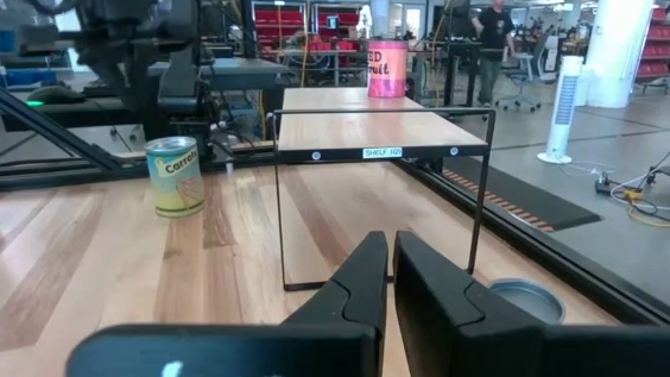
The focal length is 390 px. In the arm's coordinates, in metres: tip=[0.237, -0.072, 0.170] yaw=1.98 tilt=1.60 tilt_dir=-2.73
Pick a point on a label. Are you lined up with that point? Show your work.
Label: at (371, 152)
Going straight down, the gripper lands: below the picture
Offset right in the picture ≈ 0.003 m
Offset up in the picture ≈ 0.243 m
Picture right, in the arm's axes = (cos(yaw), sin(yaw)) = (cos(1.98), sin(1.98)) = (-0.398, 0.917)
Picture up, in the arm's axes = (-sin(yaw), cos(yaw)) = (-0.917, -0.398)
Move = offset right · picture right + offset up · picture up = 0.003 · (-0.398, 0.917) + 0.243 · (-0.917, -0.398) = (-0.224, -0.094) m
New position = tip + move = (0.237, -0.072) + (-0.224, -0.094) = (0.013, -0.166) m
Length of the move = √((-0.224)² + (-0.094)²) = 0.243 m
Lined up (within 0.02 m)? 0.243 ≥ 0.02, so no
